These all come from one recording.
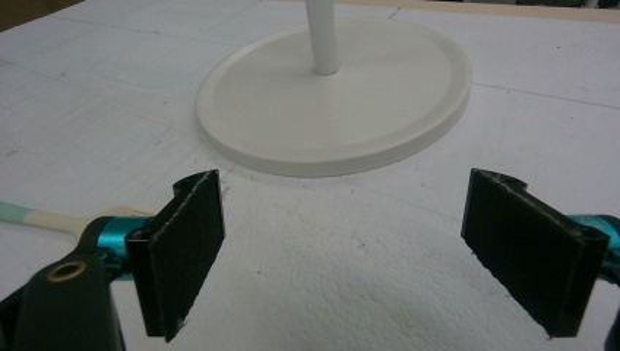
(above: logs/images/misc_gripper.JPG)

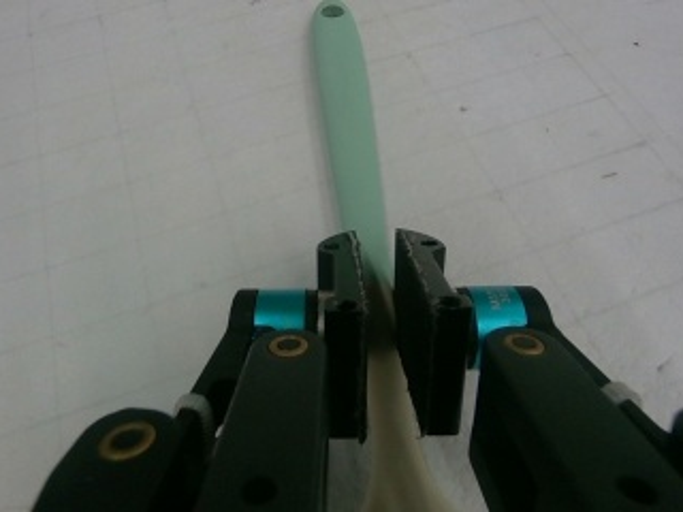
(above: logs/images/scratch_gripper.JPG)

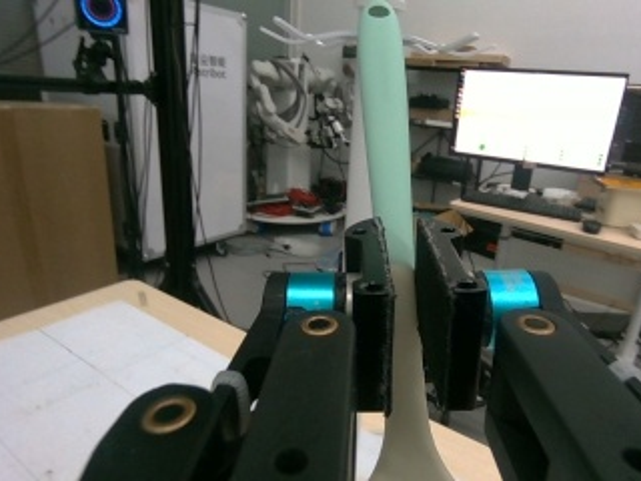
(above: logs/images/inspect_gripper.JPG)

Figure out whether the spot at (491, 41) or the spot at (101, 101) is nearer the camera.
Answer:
the spot at (101, 101)
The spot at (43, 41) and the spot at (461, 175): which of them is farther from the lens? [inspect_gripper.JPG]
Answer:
the spot at (461, 175)
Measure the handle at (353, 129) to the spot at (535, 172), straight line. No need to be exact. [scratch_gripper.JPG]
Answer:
5 centimetres
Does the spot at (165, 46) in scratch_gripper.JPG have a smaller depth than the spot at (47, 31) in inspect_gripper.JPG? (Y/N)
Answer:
Y
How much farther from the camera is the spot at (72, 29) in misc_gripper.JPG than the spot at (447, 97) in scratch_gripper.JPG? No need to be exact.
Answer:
34 centimetres
